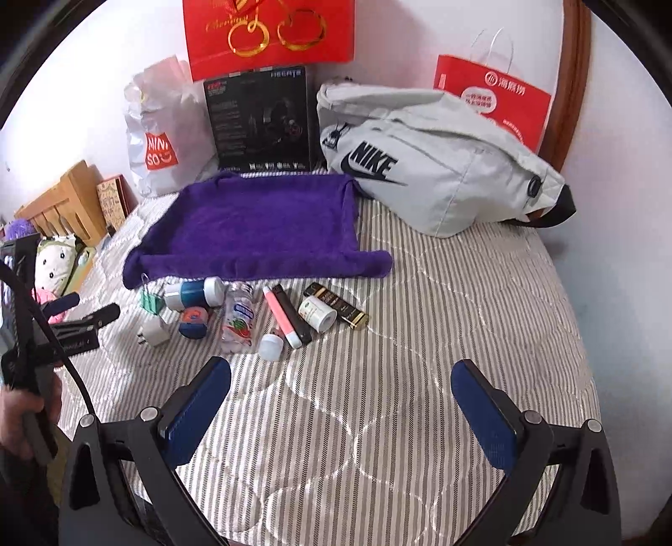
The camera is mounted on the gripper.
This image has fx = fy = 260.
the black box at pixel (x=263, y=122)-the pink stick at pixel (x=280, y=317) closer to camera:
pink stick
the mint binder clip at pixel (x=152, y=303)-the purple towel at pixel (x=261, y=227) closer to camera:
mint binder clip
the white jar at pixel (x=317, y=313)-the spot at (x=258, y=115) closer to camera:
white jar at pixel (x=317, y=313)
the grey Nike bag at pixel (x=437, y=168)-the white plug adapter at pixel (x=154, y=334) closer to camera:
white plug adapter
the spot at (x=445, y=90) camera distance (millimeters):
328
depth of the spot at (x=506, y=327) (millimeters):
280
